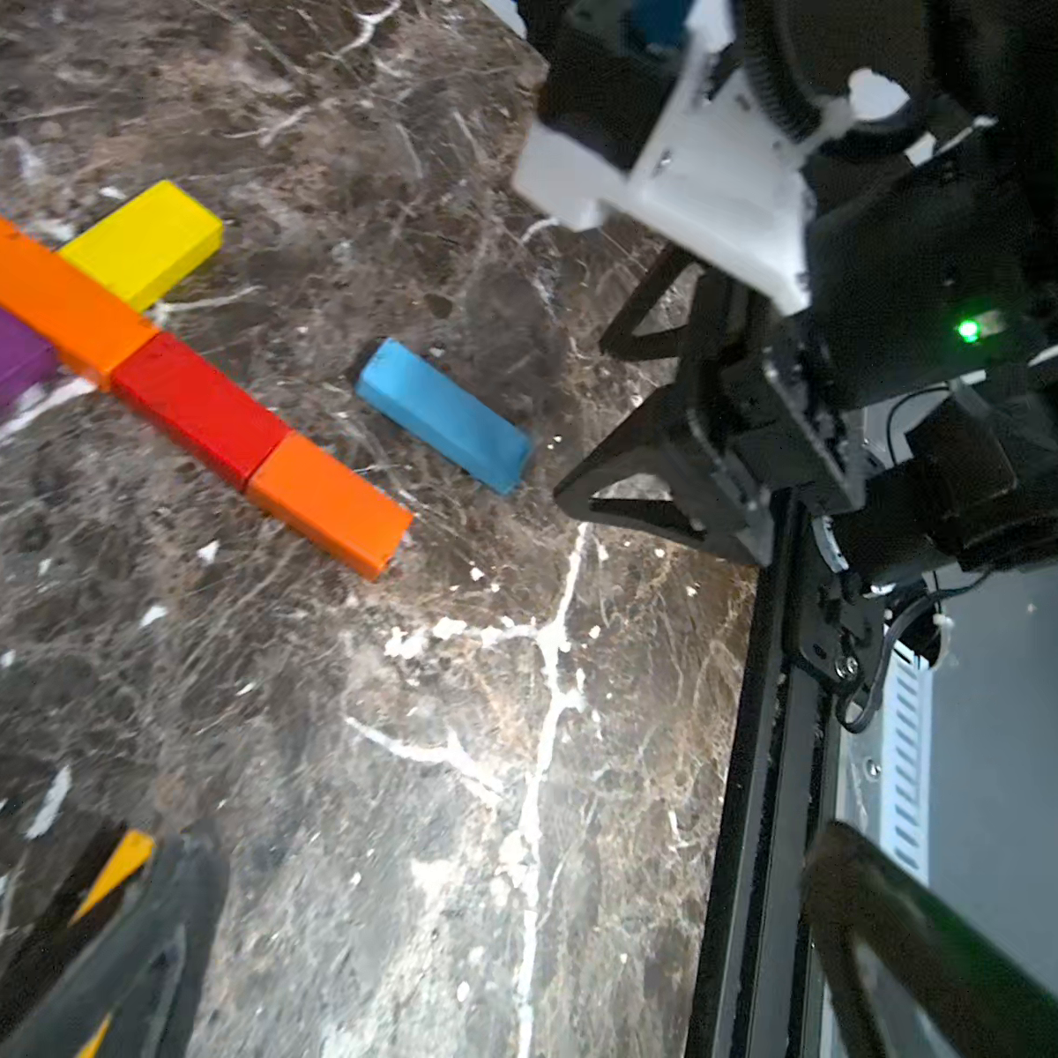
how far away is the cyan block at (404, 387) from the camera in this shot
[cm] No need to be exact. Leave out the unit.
28
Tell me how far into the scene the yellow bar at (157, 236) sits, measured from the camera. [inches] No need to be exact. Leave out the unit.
10
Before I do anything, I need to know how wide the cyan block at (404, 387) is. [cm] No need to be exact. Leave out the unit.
3
